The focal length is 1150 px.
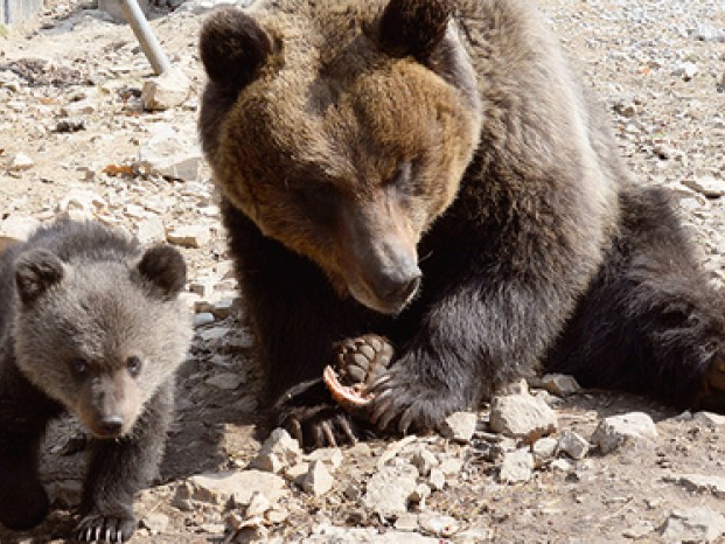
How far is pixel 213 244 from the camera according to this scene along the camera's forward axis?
24.7 feet

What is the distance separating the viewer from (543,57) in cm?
566

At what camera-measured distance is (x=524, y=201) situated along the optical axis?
209 inches

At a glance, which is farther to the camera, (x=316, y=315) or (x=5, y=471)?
(x=316, y=315)

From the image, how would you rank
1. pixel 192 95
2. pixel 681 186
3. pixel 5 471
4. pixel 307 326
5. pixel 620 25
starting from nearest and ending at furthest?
pixel 5 471 < pixel 307 326 < pixel 681 186 < pixel 192 95 < pixel 620 25

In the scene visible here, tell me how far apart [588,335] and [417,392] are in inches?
46.3

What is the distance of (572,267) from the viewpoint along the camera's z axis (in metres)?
5.47

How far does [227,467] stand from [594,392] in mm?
1887

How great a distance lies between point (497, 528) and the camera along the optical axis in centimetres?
420

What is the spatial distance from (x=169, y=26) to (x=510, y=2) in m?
7.26

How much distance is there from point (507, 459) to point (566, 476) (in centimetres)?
26

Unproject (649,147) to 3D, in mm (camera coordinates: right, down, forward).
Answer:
(2188, -947, 8713)

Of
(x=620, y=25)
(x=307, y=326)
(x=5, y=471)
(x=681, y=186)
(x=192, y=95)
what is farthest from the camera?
(x=620, y=25)

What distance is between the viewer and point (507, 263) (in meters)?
5.37

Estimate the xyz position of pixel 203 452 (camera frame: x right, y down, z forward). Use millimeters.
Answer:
(-724, 822, 5241)

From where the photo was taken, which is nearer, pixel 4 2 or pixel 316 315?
pixel 316 315

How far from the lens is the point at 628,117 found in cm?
941

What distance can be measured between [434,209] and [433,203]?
53 millimetres

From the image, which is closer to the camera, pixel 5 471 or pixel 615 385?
pixel 5 471

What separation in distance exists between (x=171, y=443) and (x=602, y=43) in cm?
791

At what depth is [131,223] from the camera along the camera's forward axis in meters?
7.57

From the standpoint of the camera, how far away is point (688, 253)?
6.06 m

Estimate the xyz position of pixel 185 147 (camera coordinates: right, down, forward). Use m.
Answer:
(-1.32, -0.92, 8.53)
